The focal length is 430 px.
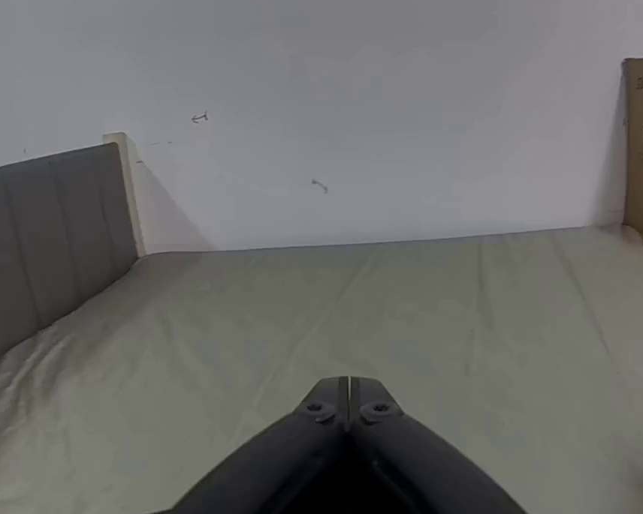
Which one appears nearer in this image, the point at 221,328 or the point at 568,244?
the point at 221,328

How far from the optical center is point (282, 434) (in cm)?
8.7

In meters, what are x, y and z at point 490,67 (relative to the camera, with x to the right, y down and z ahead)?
(0.454, -0.502, 1.004)

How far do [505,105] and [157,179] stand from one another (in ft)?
3.42

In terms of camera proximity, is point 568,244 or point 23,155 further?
point 23,155

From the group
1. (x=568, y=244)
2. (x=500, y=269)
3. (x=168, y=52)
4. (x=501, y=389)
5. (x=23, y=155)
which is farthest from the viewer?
(x=23, y=155)

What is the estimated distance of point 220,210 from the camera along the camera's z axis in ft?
4.08

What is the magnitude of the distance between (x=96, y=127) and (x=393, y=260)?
3.298 feet

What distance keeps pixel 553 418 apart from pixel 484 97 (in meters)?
0.87

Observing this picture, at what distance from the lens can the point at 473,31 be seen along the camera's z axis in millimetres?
974

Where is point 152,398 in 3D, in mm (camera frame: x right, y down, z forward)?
(-250, 215, 585)

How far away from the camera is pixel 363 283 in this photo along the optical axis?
0.92 meters

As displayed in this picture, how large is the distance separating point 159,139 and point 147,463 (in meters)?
0.99

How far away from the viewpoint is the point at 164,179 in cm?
123.2

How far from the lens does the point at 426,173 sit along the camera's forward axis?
1.13 m

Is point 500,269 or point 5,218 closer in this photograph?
point 5,218

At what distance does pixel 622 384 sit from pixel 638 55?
3.327 ft

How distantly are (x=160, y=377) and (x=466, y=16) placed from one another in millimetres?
1096

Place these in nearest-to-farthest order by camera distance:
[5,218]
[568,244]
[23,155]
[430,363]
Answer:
[430,363], [5,218], [568,244], [23,155]

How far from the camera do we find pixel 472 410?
0.50 metres

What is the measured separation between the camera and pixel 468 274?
898 millimetres

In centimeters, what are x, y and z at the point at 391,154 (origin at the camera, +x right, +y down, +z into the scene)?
(19.1, -27.9, 112.3)

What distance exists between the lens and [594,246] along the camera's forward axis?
94.6 centimetres
